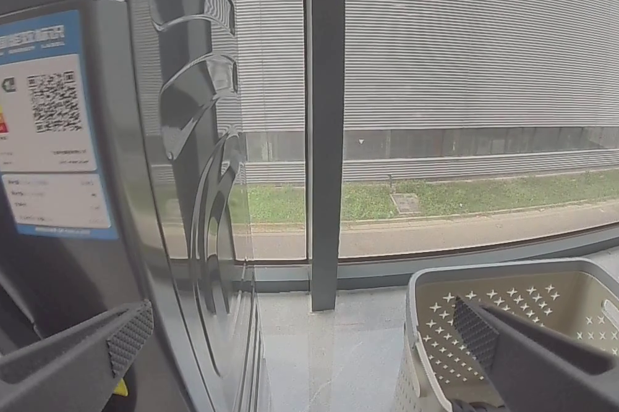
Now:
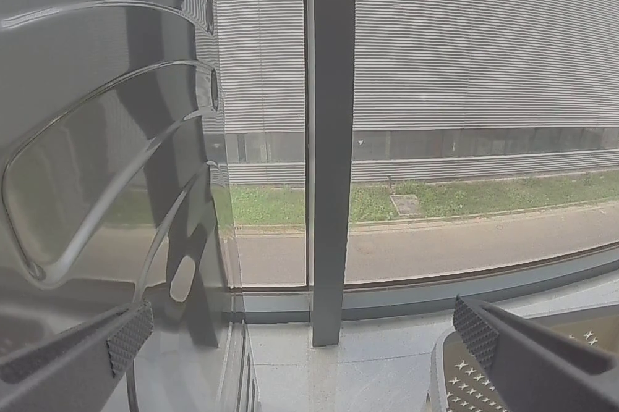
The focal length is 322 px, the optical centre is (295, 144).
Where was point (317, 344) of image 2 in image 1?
[316, 310]
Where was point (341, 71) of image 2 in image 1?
[335, 64]
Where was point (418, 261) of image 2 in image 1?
[408, 236]
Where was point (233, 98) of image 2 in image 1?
[242, 87]
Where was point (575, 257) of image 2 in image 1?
[557, 237]
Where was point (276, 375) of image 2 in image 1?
[279, 335]
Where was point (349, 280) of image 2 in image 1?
[343, 255]
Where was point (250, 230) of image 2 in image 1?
[256, 205]
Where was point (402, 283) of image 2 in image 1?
[393, 256]
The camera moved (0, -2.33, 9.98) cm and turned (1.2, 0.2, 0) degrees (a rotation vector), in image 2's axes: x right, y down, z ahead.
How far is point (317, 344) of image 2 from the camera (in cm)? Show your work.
Same point in image 1: (316, 310)
Lens distortion: too large to triangulate
Depth by eye ≈ 70.7 cm
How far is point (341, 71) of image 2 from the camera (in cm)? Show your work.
Same point in image 1: (335, 64)
Lens distortion: small
Corrected for the turn = (335, 64) rotated by (-1.2, -0.2, 0) degrees = (334, 71)
Parallax in x = 334 − 341 = -7 px, too small to triangulate
Depth by eye ≈ 52.3 cm
